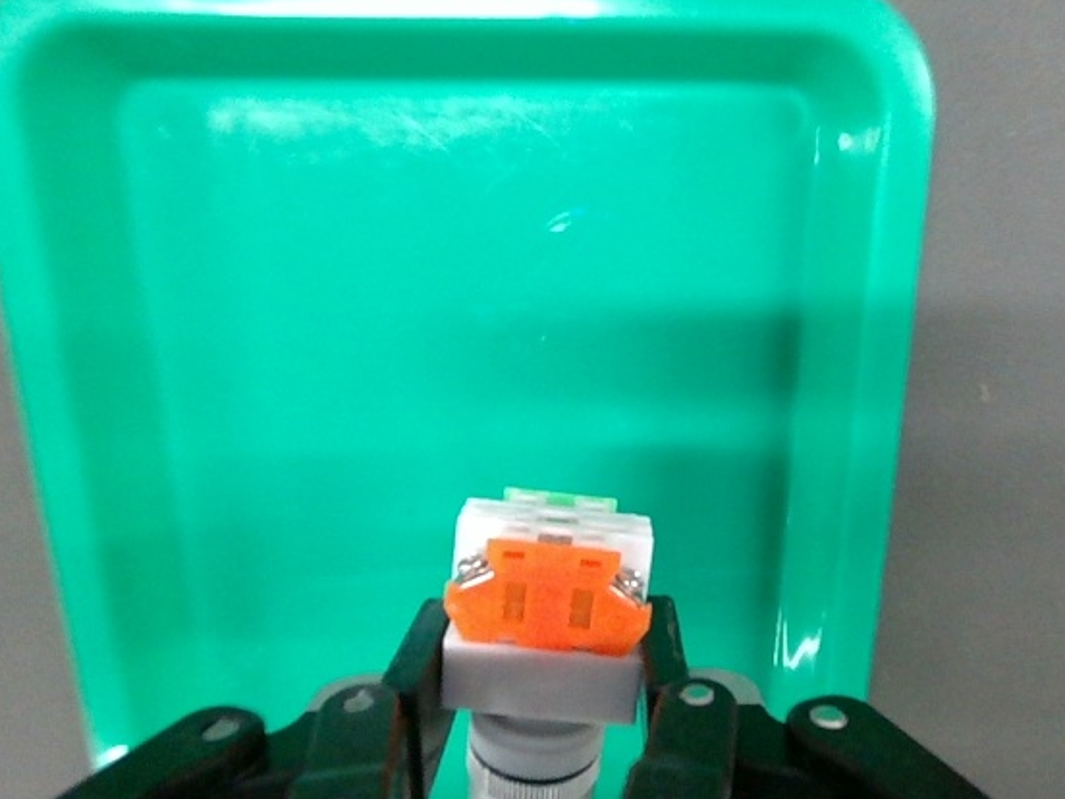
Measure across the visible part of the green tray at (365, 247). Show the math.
Physical size ≈ 26.5 cm
Opposite edges: (13, 367), (914, 303)
Size in pixels = sqrt((914 - 13)^2 + (367 - 303)^2) = 903 px
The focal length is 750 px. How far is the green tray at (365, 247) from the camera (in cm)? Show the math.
Distance from the camera = focal length * physical size / size in pixels = 750 * 26.5 / 903 = 22.0 cm
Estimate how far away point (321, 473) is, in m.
0.259
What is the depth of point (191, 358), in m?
0.248
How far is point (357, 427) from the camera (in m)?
0.254
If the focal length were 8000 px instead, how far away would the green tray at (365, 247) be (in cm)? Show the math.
Distance from the camera = focal length * physical size / size in pixels = 8000 * 26.5 / 903 = 234.8 cm
